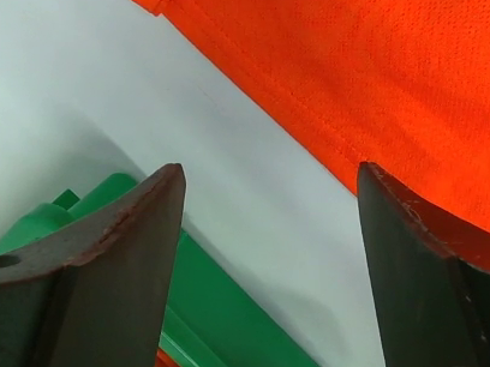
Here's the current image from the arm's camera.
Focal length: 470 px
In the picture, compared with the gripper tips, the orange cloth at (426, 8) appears higher.
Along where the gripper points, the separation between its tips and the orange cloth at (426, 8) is 0.05 m.
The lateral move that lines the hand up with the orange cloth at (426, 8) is 0.06 m right.
